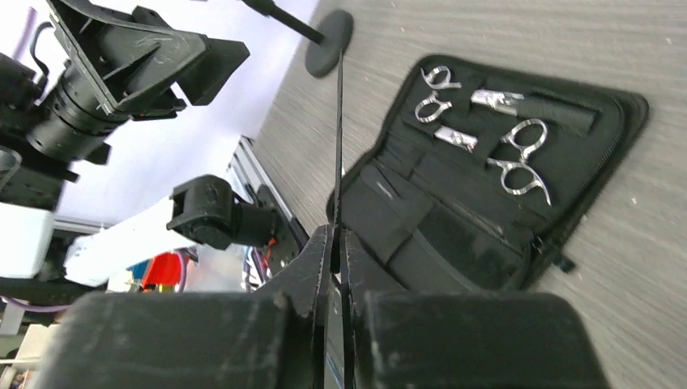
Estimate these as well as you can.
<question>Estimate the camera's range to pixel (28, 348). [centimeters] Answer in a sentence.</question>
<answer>The camera is 312.7 cm from pixel (28, 348).</answer>
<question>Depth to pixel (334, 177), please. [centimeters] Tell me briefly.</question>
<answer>Looks like 46.4 cm.</answer>
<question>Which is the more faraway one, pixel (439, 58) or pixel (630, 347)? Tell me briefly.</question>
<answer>Pixel (439, 58), I'd say.</answer>
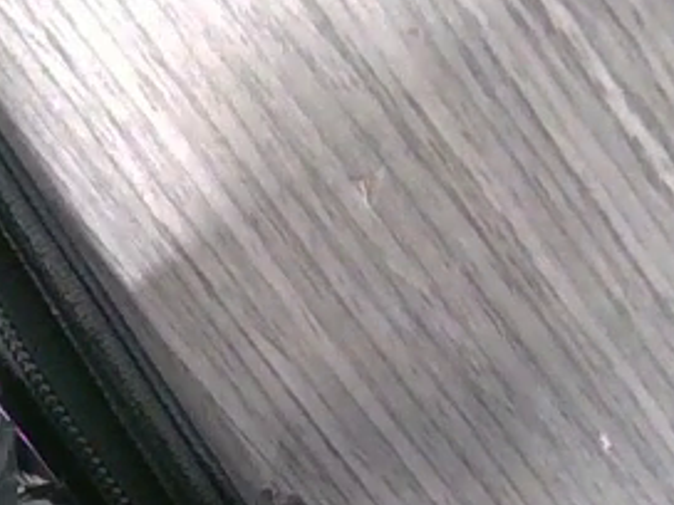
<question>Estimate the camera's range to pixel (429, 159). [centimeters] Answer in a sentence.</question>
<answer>The camera is 13.8 cm from pixel (429, 159).</answer>
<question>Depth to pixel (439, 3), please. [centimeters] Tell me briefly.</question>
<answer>Looks like 13.4 cm.</answer>
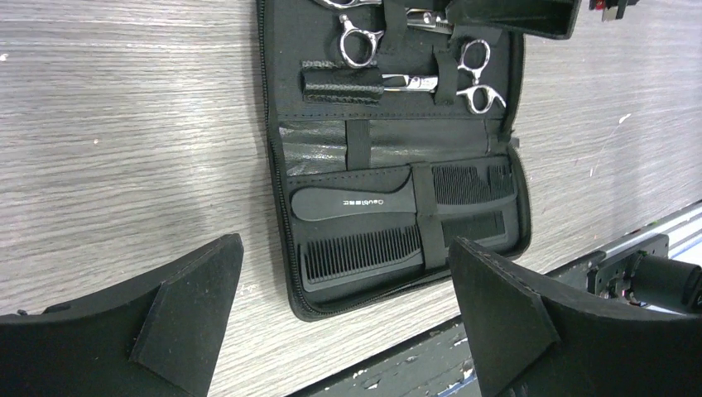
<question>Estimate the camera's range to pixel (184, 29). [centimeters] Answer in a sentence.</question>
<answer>The camera is 18.3 cm from pixel (184, 29).</answer>
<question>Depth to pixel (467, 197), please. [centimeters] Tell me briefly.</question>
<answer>Looks like 28.6 cm.</answer>
